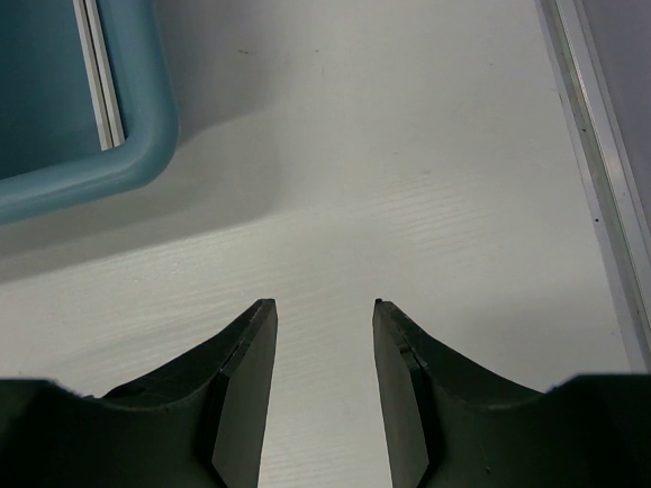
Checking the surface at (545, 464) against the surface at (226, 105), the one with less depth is the surface at (545, 464).
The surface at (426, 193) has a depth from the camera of 0.270 m.
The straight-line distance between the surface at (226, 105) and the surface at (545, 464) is 0.281 m.
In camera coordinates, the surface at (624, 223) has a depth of 0.265 m.
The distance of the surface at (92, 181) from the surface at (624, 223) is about 0.293 m.
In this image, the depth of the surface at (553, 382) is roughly 0.261 m.
